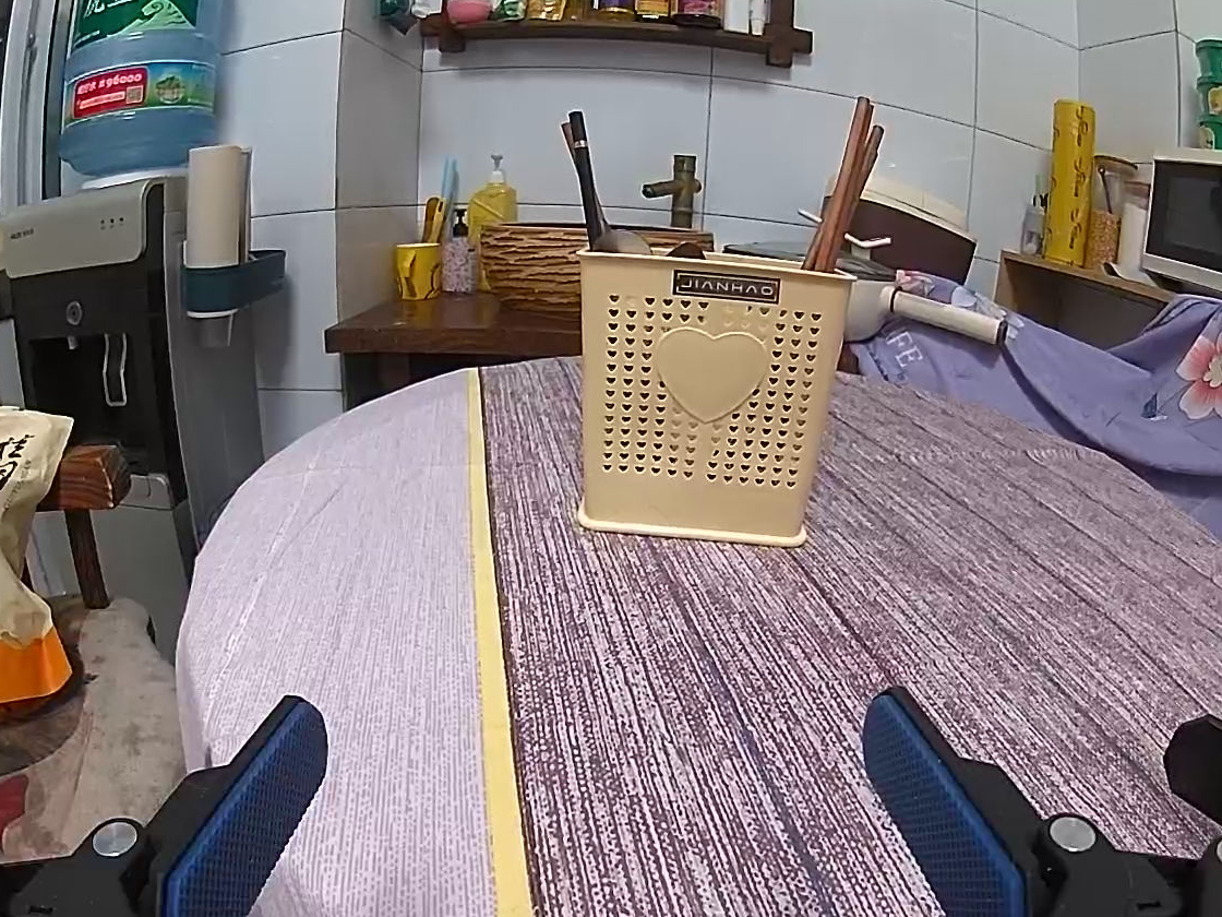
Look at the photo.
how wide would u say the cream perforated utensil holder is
13.1 cm

